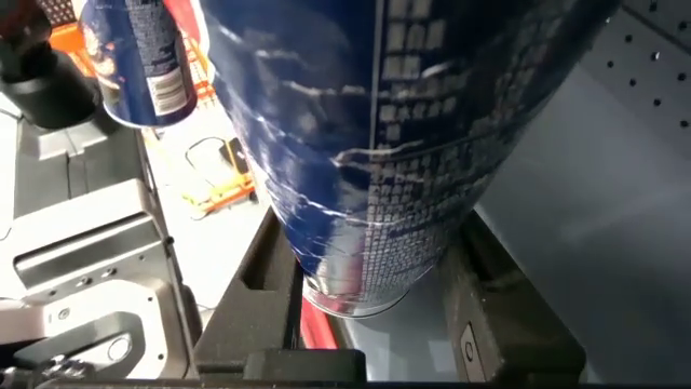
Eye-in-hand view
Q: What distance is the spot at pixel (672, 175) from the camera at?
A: around 27.4 cm
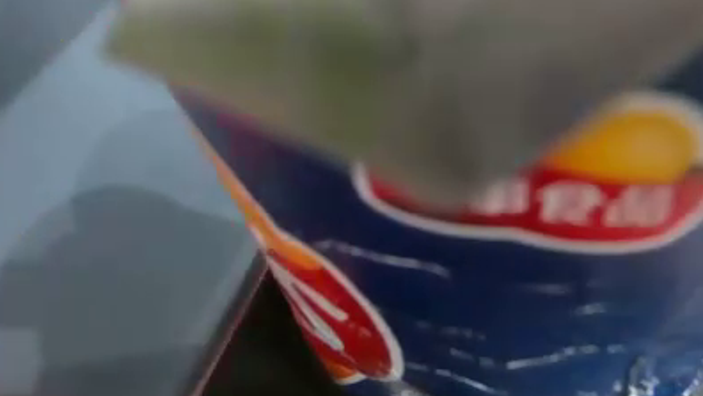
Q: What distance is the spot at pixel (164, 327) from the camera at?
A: around 22.8 cm
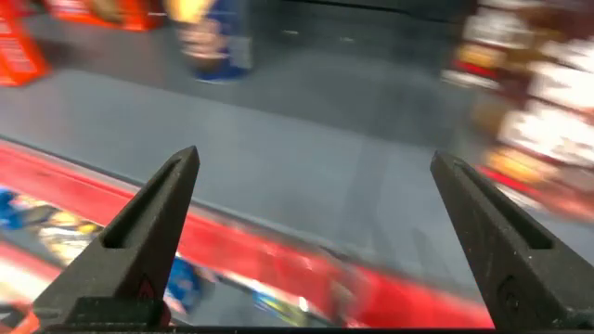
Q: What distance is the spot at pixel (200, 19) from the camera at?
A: around 30.8 cm
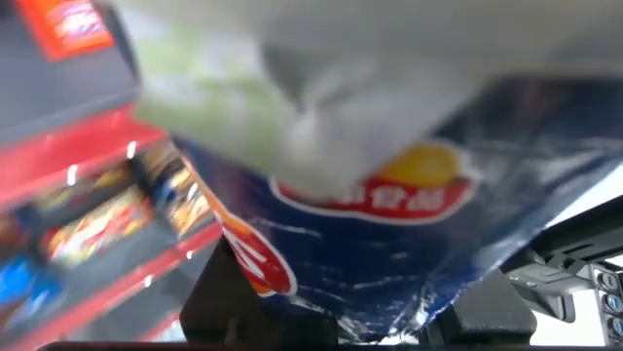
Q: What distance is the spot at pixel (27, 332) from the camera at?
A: around 51.4 cm
